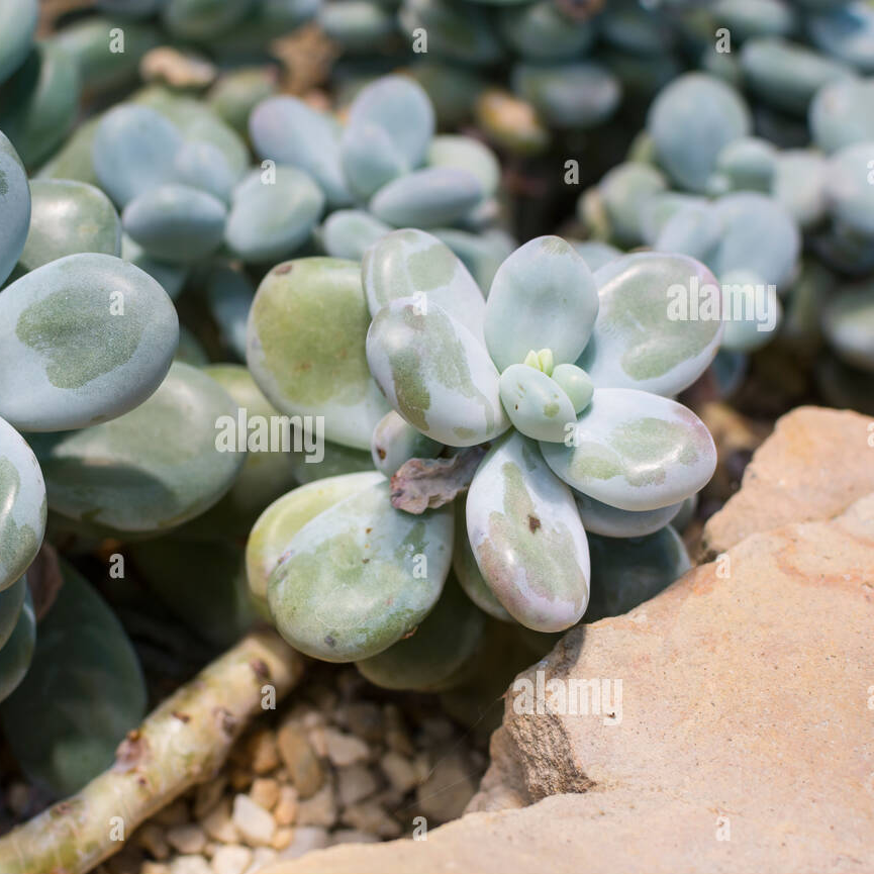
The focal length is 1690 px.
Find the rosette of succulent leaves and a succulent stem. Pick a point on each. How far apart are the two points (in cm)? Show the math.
Rosette of succulent leaves: at (498, 426), depth ≈ 31.7 cm
Succulent stem: at (139, 768), depth ≈ 36.1 cm
Difference in the image plane ≈ 10.1 cm
Depth difference = 36.1 − 31.7 = 4.4 cm
Straight-line distance = √(difference in the image plane² + depth difference²) = √(10.1² + 4.4²) = 11.0 cm
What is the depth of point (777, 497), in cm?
36.8
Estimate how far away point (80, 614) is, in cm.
38.1
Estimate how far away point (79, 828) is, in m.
0.35
